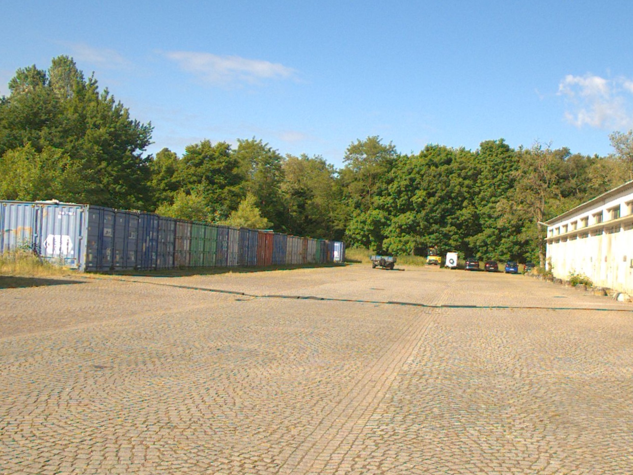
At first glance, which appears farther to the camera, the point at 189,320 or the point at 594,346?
the point at 189,320

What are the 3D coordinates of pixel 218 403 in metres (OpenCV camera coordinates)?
(-0.93, 1.50, 7.59)

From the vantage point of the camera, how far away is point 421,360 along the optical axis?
38.4 ft

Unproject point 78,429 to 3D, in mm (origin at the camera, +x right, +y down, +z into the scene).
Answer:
(-1853, 1428, 6311)

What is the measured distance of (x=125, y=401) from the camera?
744cm

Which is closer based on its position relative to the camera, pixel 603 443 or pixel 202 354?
pixel 603 443

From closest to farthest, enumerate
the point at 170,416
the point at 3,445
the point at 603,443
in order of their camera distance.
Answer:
the point at 3,445, the point at 603,443, the point at 170,416

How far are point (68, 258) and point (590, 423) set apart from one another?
90.0 feet

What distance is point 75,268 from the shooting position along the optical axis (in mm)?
31696

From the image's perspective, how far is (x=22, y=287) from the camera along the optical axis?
22554 millimetres

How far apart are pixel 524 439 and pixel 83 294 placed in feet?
55.8

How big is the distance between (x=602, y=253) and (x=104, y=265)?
31329 mm

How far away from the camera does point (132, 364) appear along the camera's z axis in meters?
9.70

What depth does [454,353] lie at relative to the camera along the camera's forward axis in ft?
42.1

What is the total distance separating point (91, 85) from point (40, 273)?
54308 mm

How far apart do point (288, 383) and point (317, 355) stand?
8.98ft

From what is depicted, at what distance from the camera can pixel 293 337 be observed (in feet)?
45.5

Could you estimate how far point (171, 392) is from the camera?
812 centimetres

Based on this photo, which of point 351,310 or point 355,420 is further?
point 351,310

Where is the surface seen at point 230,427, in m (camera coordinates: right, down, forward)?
(-0.74, 1.55, 6.80)

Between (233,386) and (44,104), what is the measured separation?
62.8 m

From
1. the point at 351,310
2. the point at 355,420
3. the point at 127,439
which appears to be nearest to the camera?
the point at 127,439

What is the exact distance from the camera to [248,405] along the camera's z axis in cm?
771
